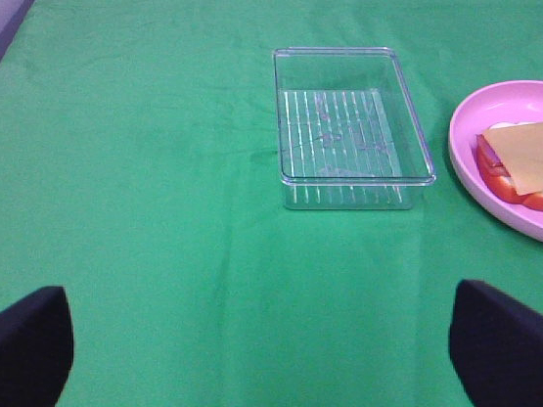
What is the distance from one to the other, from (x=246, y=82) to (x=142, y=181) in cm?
18.1

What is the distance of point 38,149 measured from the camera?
18.87 inches

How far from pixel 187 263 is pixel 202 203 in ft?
0.211

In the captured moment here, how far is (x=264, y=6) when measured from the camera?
2.163 ft

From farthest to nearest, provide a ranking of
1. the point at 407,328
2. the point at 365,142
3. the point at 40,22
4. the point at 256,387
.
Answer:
1. the point at 40,22
2. the point at 365,142
3. the point at 407,328
4. the point at 256,387

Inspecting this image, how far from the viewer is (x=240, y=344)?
14.42 inches

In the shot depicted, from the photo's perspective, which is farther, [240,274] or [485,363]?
[240,274]

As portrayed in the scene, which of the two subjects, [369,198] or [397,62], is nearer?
[369,198]

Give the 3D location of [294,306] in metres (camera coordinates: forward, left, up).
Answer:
(0.388, -0.019, -0.082)

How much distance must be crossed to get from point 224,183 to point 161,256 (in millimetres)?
96

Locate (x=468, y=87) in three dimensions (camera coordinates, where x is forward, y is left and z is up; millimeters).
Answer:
(567, -228, 135)

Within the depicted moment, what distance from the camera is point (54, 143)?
19.09 inches

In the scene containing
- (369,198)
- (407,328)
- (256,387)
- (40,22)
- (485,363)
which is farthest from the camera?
(40,22)

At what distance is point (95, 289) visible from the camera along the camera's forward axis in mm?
389

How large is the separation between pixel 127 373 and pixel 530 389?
311 mm

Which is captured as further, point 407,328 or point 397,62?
point 397,62

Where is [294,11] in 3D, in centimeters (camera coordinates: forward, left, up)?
(65.5, -3.2, 26.2)

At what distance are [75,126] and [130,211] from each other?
133 mm

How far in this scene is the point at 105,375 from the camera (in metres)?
0.349

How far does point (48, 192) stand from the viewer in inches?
17.58

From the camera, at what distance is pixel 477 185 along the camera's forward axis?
17.23 inches

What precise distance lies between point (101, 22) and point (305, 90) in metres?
0.288

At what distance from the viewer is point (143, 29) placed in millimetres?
614
